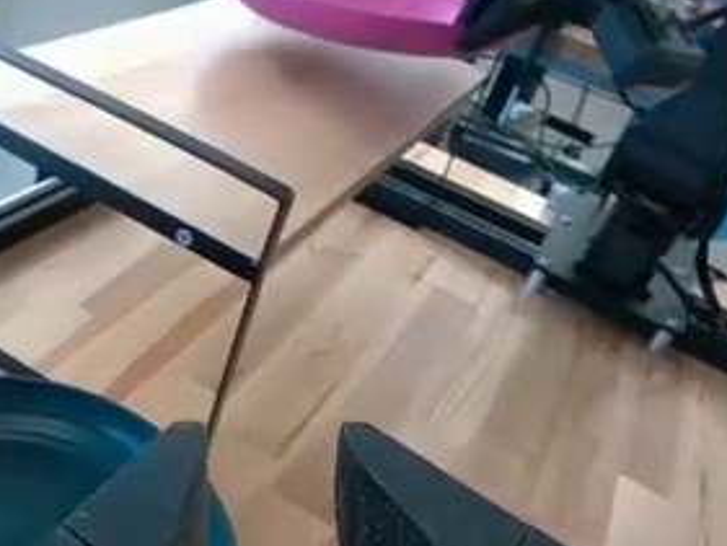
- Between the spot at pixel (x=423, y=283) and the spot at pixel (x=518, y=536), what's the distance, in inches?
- approximately 24.3 inches
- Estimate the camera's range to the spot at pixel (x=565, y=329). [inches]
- approximately 27.9 inches
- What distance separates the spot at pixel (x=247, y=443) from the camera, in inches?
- approximately 18.3 inches
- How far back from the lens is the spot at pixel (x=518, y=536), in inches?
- approximately 3.0 inches
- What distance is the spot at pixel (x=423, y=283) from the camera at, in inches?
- approximately 27.2 inches
